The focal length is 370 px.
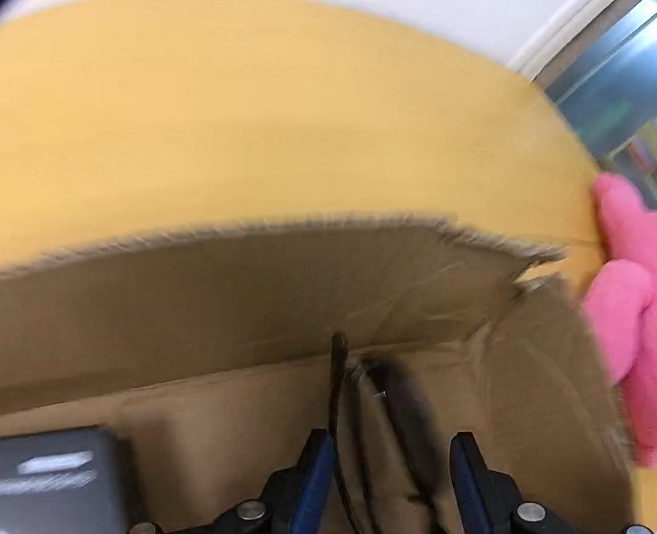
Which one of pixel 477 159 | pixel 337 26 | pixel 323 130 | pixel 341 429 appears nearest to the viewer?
pixel 341 429

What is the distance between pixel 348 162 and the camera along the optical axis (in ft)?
0.826

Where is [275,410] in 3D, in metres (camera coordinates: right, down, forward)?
(-0.023, 0.058, 0.147)

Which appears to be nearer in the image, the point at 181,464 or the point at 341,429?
the point at 181,464

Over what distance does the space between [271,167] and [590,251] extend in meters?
0.327

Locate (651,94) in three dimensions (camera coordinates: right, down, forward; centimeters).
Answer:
(53.7, -35.5, 42.6)

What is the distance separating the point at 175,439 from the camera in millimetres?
128

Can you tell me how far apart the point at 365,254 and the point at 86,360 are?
10.1 centimetres

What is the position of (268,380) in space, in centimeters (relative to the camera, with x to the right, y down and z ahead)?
(-2.6, 4.7, 15.2)

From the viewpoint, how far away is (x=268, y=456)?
13.5 cm

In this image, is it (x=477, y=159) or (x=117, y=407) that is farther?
(x=477, y=159)

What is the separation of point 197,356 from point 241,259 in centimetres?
5.4

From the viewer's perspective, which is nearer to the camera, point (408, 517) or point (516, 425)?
point (408, 517)

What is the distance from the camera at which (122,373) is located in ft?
0.397

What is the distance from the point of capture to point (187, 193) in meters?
0.196

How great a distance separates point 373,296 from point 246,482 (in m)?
0.089

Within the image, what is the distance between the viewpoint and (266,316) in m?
0.128

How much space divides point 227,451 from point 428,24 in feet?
1.989

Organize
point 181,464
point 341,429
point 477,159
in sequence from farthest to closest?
point 477,159
point 341,429
point 181,464

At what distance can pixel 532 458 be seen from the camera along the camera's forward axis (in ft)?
0.482

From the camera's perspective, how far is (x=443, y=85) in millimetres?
387

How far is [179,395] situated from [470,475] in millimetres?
114

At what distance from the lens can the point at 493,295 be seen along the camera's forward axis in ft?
0.548
